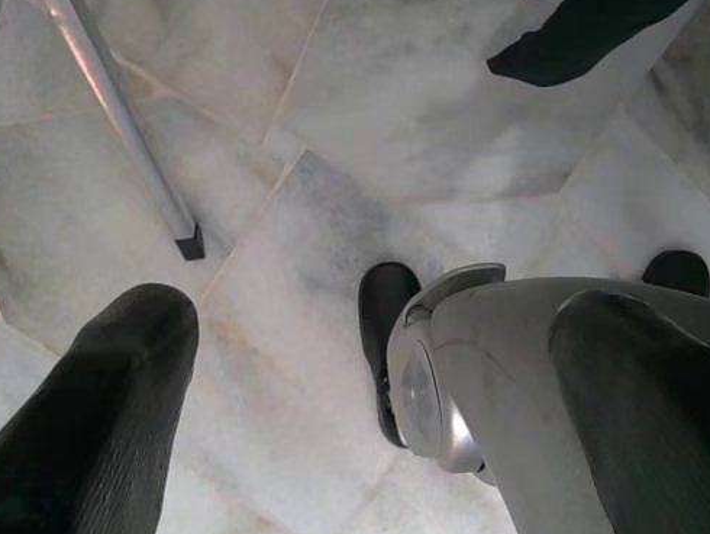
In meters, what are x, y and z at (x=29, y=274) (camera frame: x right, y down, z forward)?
(-0.348, 0.008, 0.610)

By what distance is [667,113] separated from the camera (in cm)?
62.2

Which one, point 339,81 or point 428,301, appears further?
point 339,81

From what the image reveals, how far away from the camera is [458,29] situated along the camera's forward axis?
61.7 centimetres

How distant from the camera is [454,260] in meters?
0.620

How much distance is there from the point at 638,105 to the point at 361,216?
1.008 ft

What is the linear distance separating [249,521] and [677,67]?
0.657m

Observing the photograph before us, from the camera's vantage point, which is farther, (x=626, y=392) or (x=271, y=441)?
(x=271, y=441)

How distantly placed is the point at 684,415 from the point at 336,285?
21.67 inches

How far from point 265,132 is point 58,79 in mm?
225

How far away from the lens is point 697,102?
622 mm

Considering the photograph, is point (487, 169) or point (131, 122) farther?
point (487, 169)

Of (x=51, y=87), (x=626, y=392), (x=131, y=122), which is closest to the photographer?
(x=626, y=392)

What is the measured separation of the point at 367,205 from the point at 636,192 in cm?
28.0

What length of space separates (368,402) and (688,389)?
0.562m

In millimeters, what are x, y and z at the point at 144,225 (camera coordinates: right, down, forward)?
(-223, -43, 611)

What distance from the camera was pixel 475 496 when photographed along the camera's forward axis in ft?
2.049

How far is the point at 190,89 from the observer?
61.1cm

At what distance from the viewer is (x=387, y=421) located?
1.985ft

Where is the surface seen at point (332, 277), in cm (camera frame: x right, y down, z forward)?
(-2.4, 1.2, 61.7)

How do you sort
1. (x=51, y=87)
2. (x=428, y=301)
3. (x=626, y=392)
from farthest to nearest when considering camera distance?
1. (x=51, y=87)
2. (x=428, y=301)
3. (x=626, y=392)

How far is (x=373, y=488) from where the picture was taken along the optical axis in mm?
626

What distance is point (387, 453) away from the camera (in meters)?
0.624
